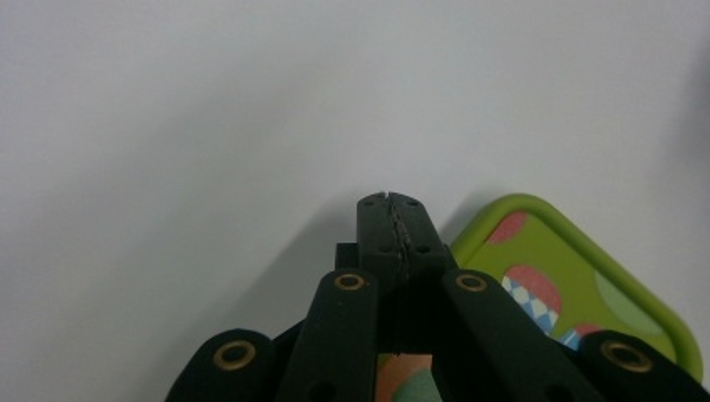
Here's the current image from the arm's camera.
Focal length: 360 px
Measured from the camera, the closer of pixel (687, 226) and pixel (335, 312) is pixel (335, 312).
Between pixel (635, 81) and pixel (365, 159), the one more in the foreground is pixel (365, 159).
The scene depth at pixel (330, 128) is 12.4 centimeters.
By my estimate, pixel (529, 265) is 11.8 centimeters from the camera.
Seen from the camera, pixel (141, 178) lies at a depth of 10.9 centimeters.
